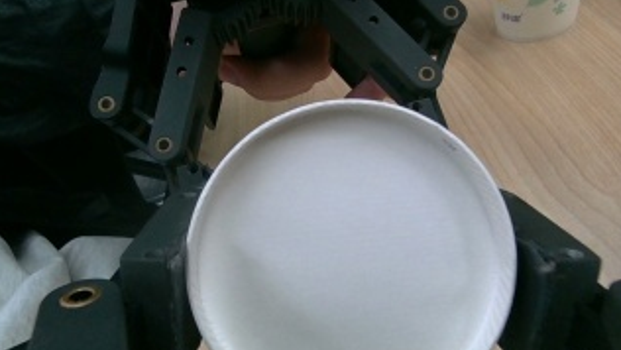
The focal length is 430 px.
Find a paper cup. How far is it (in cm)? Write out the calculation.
Location: (352, 248)
Endpoints: (189, 262), (513, 262)
Size in the image = 513 - 189 = 324 px
Actual size ≈ 5.6 cm
Depth = focal length * actual size / size in the image = 430 * 5.6 / 324 = 7.4 cm
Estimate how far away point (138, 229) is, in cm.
39.4
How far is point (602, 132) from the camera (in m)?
0.236
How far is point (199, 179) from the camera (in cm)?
12.8
